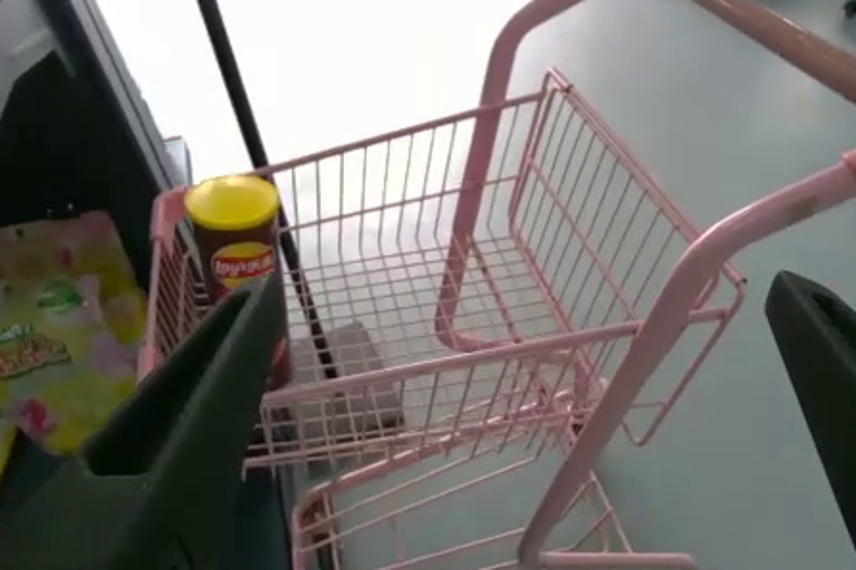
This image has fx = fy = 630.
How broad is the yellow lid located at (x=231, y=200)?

2.8 inches

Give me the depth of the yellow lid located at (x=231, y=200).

19.2 inches

